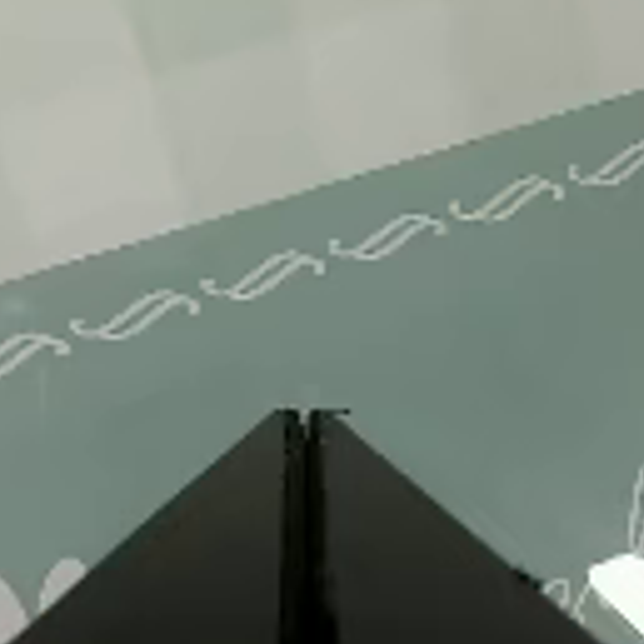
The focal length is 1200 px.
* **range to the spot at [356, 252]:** 319 mm
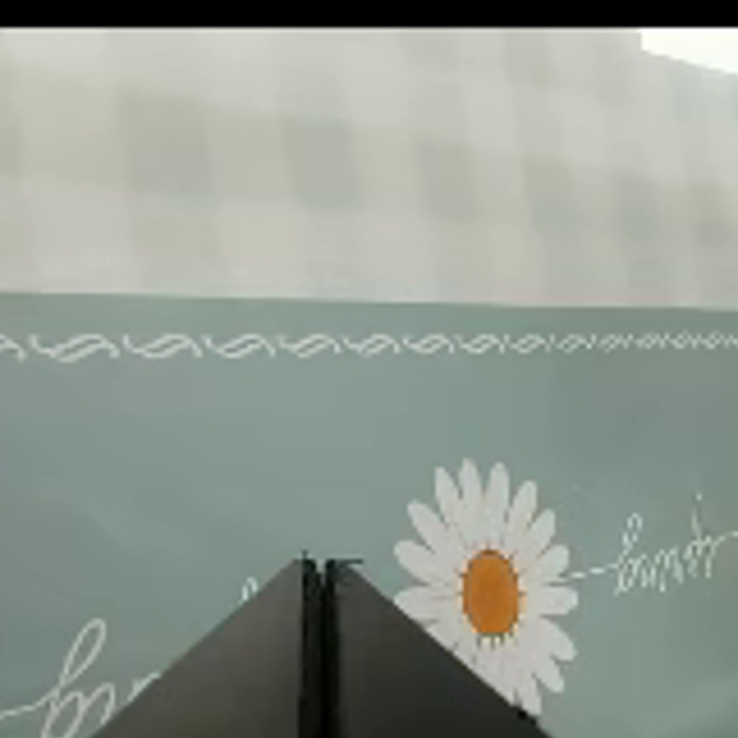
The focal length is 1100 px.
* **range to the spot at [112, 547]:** 361 mm
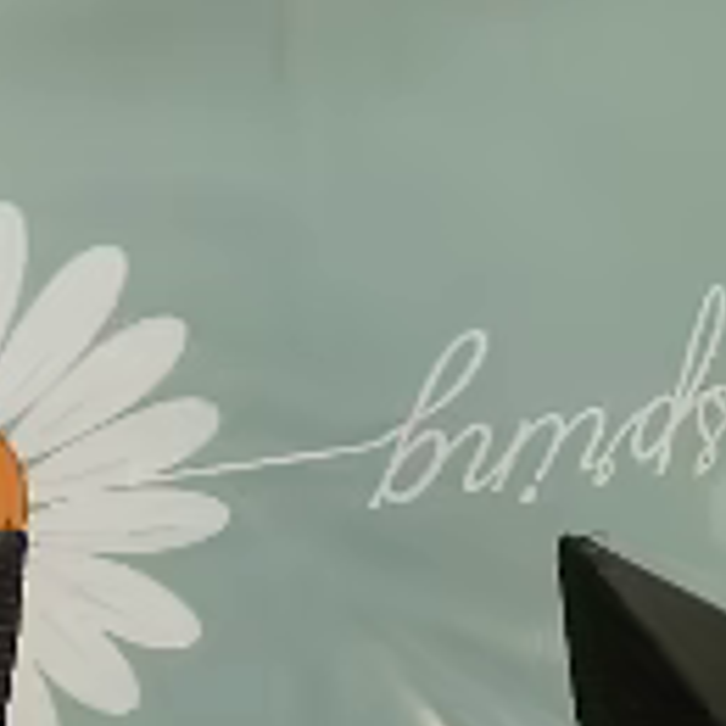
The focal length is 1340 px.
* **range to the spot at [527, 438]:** 303 mm
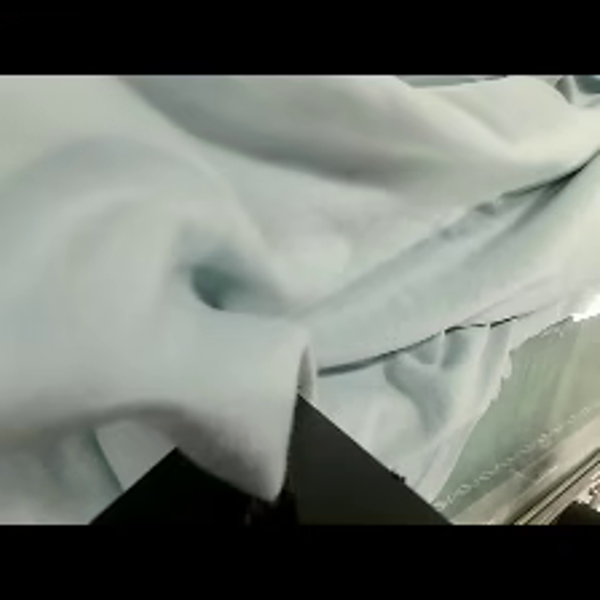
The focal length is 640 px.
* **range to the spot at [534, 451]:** 523 mm
